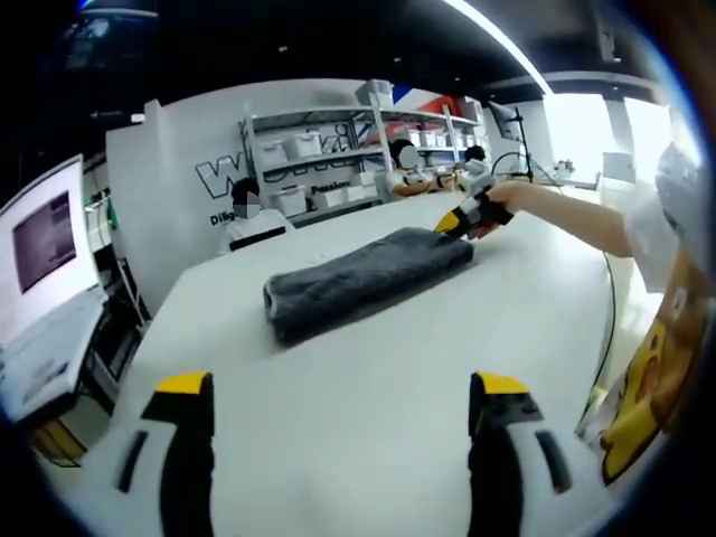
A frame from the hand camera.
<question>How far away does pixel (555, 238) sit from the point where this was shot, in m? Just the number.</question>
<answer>0.409</answer>
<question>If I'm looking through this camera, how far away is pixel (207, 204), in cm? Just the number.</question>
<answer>211.9</answer>
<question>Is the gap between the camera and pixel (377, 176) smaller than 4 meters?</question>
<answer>yes</answer>
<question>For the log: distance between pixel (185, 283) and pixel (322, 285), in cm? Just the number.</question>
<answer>69.3</answer>
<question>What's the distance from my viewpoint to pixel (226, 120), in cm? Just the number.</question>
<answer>204.2</answer>
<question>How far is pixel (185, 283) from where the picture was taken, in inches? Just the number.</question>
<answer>28.0</answer>
